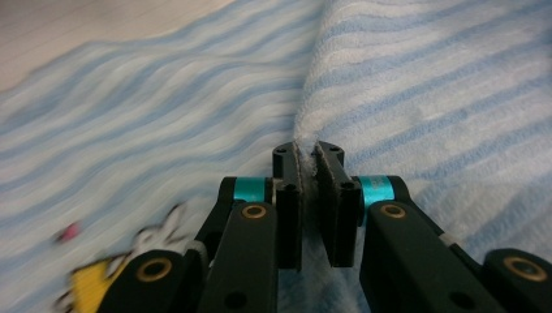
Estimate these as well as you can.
Question: For this photo, is the surface at (491, 46) or the surface at (106, 264) closer to the camera?
Answer: the surface at (106, 264)

Question: Is the distance from the camera to the surface at (393, 230) smaller than the distance from the camera to the surface at (163, 241)?
Answer: yes

Question: Distance between the surface at (163, 241) and the surface at (491, 46) please
Answer: about 17.1 centimeters

Question: Measure how far the surface at (258, 132) and the surface at (310, 271) are from each other.
Answer: about 6.9 centimeters

Question: For this photo, is the surface at (258, 132) or the surface at (310, 271) closer to the camera?
Answer: the surface at (310, 271)

Question: I want to know how far the surface at (331, 47) is from the camera.
Answer: about 13.3 centimeters

